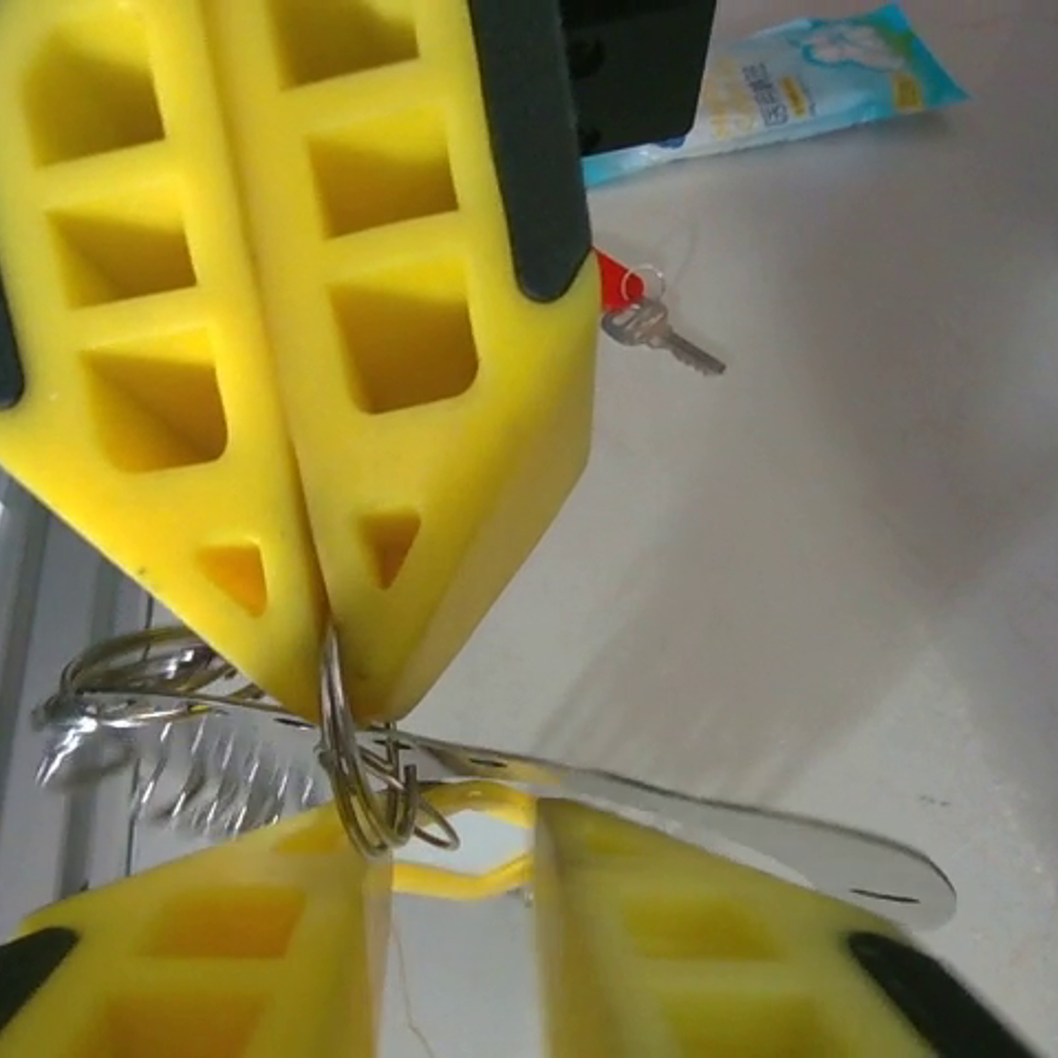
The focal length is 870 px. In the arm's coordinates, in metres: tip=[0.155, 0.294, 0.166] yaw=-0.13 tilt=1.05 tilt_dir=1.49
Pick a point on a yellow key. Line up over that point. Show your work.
Yellow key: pixel (512, 876)
Going straight down, the gripper lands at: (506, 986)
Offset right in the image ~ 0.002 m
Offset up in the image ~ 0.026 m
Image right, in the arm's axes = (cos(yaw), sin(yaw)) = (cos(-0.13), sin(-0.13)) = (0.992, -0.130)
Image up, in the arm's axes = (-sin(yaw), cos(yaw)) = (0.130, 0.992)
Move = offset right * image right + offset up * image up = 0.002 * (0.992, -0.130) + 0.026 * (0.130, 0.992) = (0.005, 0.026) m
New position = tip + move = (0.155, 0.294) + (0.005, 0.026) = (0.160, 0.320) m
Distance to move = sqrt(0.005**2 + 0.026**2) = 0.026 m
Lined up before the move (within 0.02 m)? 0.026 >= 0.02, so no
